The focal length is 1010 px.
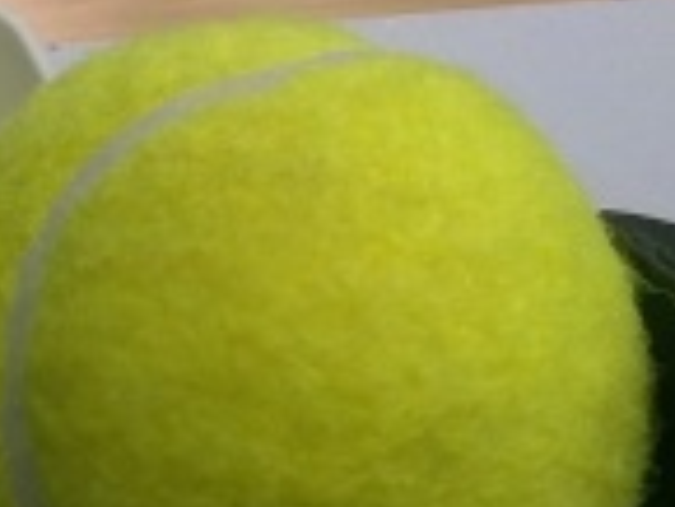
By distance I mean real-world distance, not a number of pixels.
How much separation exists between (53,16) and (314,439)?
42.1 cm

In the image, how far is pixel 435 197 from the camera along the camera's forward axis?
6.4 centimetres

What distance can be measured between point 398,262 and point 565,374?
14 mm

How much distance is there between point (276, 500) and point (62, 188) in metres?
0.024

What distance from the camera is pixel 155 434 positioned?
0.187 feet

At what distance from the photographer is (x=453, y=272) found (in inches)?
2.44

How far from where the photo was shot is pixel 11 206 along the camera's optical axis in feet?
0.209

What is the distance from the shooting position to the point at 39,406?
0.059 meters

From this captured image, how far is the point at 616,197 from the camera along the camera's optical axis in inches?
16.30

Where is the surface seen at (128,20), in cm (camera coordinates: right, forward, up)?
(-9.5, 45.6, 10.3)

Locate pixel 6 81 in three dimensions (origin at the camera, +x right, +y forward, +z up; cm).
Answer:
(-7.6, 22.8, 3.9)

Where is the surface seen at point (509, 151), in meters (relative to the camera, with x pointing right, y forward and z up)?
(0.011, 0.071, 0.007)

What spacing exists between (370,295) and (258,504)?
0.014 m

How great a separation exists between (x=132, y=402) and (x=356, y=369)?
0.013 m

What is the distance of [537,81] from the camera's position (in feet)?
1.518

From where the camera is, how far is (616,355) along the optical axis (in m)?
0.072

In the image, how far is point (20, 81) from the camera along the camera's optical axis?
223 millimetres

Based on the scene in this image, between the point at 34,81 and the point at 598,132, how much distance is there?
0.283 metres
